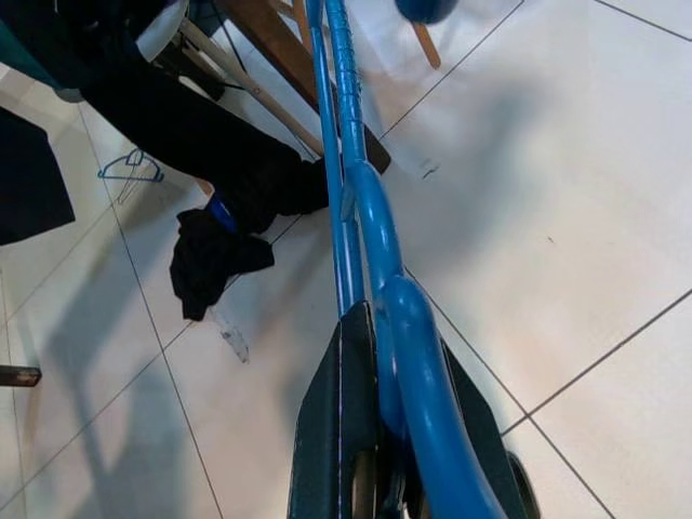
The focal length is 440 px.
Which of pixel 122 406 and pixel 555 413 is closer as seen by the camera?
pixel 555 413

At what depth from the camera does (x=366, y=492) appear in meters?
0.062

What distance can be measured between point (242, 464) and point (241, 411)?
0.102 m

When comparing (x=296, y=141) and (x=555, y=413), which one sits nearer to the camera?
(x=555, y=413)

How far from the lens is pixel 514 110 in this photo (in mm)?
828

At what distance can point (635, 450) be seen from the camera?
0.597 m

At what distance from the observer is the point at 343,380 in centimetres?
7.5

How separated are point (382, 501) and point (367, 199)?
0.178 ft

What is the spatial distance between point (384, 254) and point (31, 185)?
50.4cm

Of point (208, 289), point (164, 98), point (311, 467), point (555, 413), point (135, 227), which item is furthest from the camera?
point (135, 227)

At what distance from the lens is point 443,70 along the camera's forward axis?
0.909 m

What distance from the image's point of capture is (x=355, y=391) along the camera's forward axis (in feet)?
0.238

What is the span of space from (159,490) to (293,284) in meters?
0.541

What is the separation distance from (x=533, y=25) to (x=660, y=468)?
78.7 cm

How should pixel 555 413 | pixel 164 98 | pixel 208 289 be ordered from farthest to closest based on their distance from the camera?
pixel 208 289 → pixel 164 98 → pixel 555 413

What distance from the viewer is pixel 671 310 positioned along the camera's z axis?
63.3 centimetres

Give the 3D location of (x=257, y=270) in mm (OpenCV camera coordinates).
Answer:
(-211, 53, 986)

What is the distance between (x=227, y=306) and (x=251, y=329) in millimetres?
92

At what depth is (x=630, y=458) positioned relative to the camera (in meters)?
0.596

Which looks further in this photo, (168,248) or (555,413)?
(168,248)

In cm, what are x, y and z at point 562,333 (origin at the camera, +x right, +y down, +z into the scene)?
(33.6, 13.7, 68.3)

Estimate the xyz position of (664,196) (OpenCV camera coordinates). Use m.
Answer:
(0.493, -0.079, 0.679)

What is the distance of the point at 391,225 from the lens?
0.084 m
